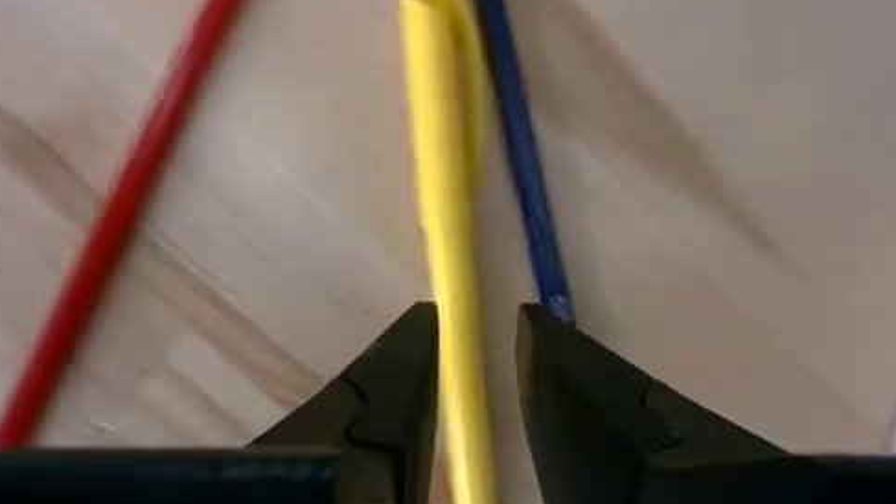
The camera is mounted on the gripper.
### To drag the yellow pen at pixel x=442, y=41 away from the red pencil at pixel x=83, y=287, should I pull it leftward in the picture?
no

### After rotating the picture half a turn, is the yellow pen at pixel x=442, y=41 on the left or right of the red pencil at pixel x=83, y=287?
left

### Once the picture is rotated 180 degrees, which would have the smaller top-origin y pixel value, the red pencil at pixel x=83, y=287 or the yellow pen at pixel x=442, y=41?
the red pencil

